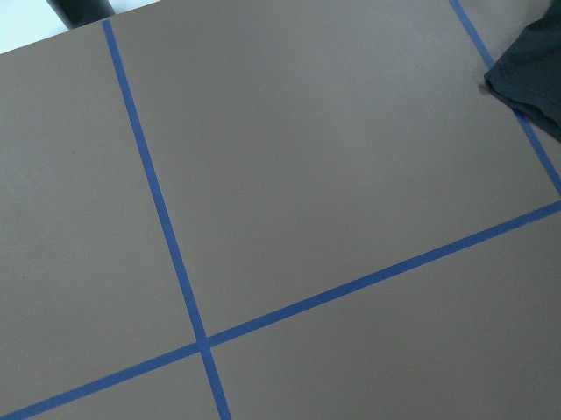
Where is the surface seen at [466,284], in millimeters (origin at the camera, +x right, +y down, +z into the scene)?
(186, 73, 407)

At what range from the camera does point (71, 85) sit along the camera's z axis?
0.474 meters

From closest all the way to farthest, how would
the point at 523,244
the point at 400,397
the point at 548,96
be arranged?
the point at 400,397 → the point at 523,244 → the point at 548,96

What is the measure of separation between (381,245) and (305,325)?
4.44 inches

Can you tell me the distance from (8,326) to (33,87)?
27.0 cm

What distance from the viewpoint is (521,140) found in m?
0.443

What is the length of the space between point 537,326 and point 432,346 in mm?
105

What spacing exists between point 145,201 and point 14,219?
5.63 inches

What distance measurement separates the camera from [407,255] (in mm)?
416

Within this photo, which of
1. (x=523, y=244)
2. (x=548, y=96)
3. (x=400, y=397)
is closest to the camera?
(x=400, y=397)

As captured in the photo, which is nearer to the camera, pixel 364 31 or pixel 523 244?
pixel 523 244

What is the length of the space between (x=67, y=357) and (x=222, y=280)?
0.168 meters

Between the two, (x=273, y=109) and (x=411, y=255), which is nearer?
(x=411, y=255)

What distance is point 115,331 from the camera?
0.406 meters

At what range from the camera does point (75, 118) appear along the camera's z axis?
0.464 meters

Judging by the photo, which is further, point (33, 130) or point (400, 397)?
point (33, 130)

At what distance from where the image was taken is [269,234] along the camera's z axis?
0.425m

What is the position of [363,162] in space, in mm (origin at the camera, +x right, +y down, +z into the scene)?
(89, -54, 442)

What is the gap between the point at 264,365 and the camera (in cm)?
39.4

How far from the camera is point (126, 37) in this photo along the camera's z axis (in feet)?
1.601

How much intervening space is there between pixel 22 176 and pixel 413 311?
0.441 meters

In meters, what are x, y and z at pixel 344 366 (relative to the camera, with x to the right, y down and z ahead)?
(0.061, 0.148, 0.392)

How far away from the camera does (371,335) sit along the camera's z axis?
0.398m
